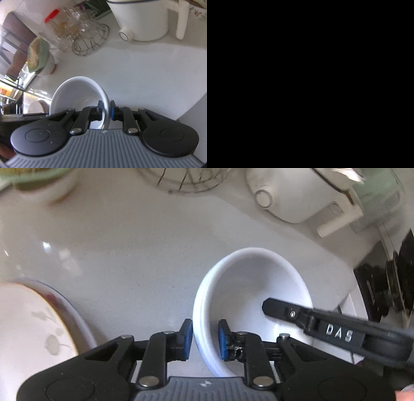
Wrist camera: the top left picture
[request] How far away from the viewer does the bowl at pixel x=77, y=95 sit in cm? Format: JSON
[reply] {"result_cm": 17.3}
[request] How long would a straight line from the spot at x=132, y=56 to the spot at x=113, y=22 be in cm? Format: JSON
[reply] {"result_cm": 20.0}
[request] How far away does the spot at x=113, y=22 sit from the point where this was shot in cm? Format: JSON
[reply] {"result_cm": 34.0}
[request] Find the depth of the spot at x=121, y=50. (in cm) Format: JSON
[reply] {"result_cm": 27.0}
